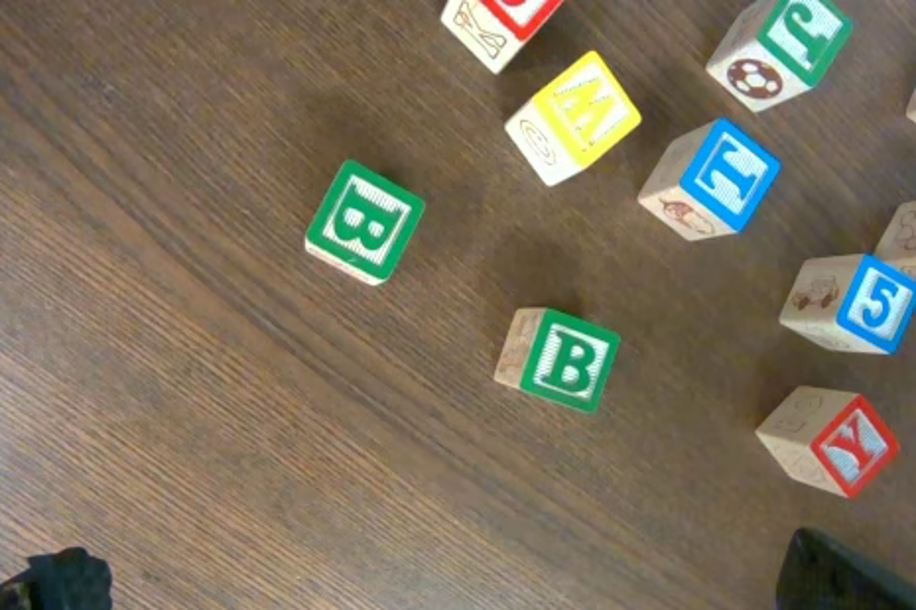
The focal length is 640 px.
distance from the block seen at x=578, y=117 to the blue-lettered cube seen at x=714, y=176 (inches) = 2.1
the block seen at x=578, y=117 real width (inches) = 1.5
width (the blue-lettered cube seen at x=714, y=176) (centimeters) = 4.0
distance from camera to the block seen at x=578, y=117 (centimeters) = 21.6
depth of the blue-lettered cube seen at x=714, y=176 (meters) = 0.225
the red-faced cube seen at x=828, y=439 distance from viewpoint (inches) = 9.5
